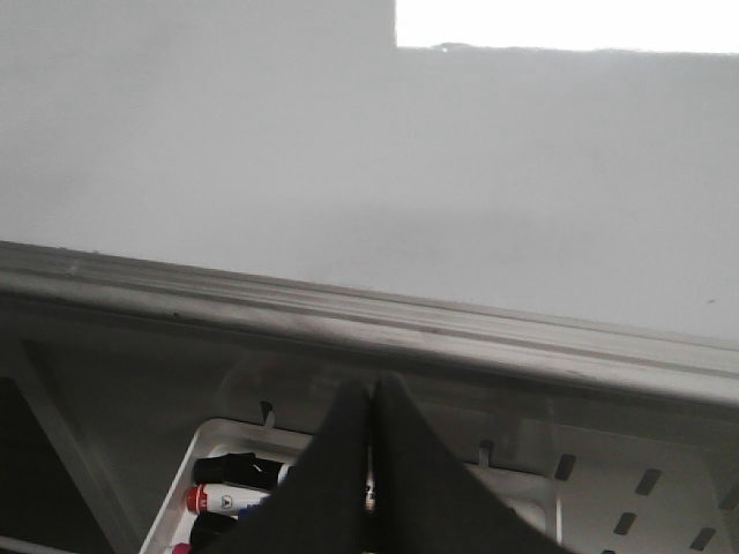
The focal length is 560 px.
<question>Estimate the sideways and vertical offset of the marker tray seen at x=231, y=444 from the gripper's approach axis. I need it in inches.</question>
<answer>3.1 inches left, then 5.5 inches down</answer>
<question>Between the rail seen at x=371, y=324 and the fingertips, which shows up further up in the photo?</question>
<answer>the rail seen at x=371, y=324</answer>
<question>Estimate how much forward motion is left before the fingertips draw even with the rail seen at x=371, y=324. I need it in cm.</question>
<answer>7.2 centimeters</answer>
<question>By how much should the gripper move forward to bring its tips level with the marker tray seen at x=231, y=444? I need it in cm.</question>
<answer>17.0 centimeters</answer>
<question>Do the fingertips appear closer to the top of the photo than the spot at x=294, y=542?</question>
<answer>yes</answer>
